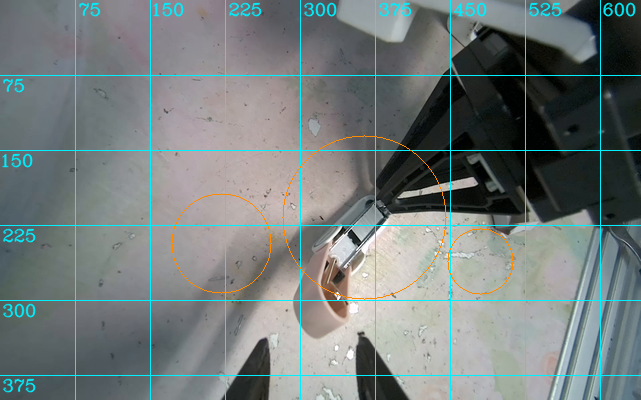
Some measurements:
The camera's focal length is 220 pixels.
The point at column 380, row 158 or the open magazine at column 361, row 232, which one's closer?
The open magazine at column 361, row 232
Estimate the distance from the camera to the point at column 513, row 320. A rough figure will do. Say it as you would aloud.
Two hundred five millimetres
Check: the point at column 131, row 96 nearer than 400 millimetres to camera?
Yes
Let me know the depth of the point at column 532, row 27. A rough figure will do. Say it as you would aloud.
Seventy-six millimetres
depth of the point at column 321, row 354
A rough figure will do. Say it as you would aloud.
One hundred fifty-nine millimetres
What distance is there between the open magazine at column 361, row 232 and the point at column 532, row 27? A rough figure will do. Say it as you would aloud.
One hundred six millimetres
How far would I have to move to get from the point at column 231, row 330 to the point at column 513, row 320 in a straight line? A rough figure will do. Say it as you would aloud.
Two hundred forty-five millimetres
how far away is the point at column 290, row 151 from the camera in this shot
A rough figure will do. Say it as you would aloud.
One hundred sixty-six millimetres
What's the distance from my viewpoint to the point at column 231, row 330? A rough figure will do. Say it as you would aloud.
One hundred forty-six millimetres
